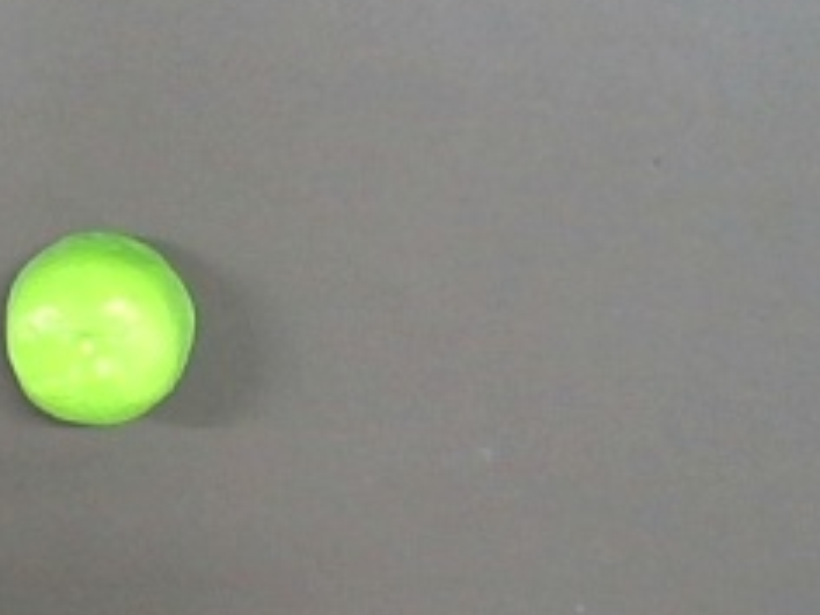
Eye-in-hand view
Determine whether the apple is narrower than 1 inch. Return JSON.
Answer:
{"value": false}
